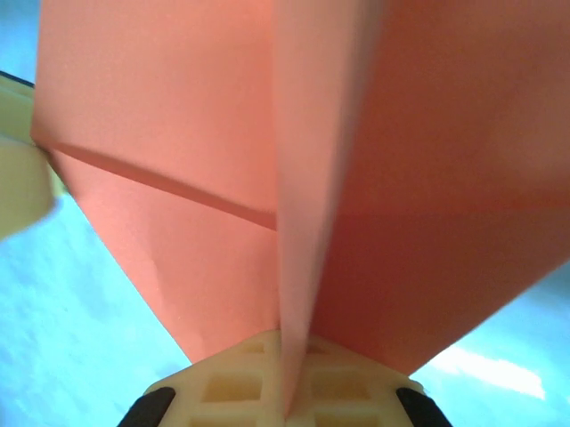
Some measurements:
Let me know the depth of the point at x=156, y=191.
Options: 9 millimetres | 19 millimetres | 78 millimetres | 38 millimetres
78 millimetres
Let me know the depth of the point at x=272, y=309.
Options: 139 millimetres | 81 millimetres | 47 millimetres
81 millimetres
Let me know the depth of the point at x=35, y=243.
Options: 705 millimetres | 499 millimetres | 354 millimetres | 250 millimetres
250 millimetres
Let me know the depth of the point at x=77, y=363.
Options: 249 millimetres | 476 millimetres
249 millimetres
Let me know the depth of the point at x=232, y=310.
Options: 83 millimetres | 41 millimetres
83 millimetres
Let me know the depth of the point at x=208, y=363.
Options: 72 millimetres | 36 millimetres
72 millimetres
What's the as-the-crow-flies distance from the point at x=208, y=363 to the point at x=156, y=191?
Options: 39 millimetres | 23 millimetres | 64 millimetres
39 millimetres
